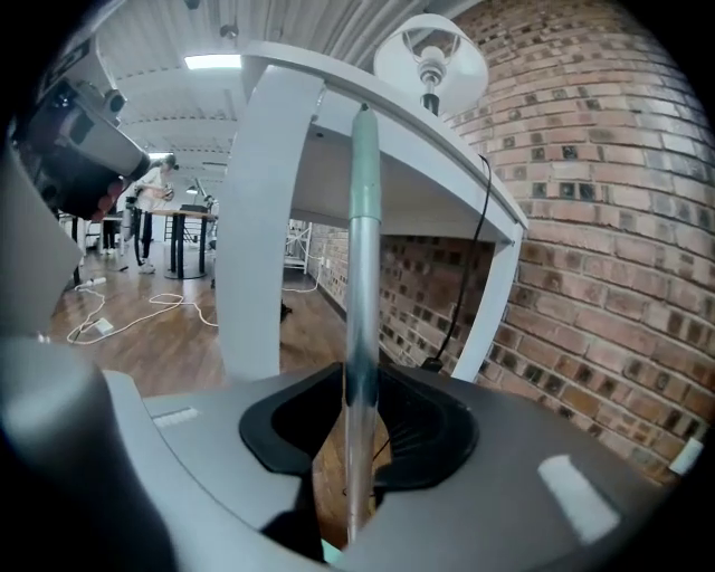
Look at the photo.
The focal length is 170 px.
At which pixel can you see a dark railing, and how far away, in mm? I don't see any dark railing in this image.
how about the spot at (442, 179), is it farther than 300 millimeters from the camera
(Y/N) N
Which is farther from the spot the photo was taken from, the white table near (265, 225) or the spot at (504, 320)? The spot at (504, 320) is the farther one.
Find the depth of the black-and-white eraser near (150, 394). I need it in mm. I can't find the black-and-white eraser in this picture.
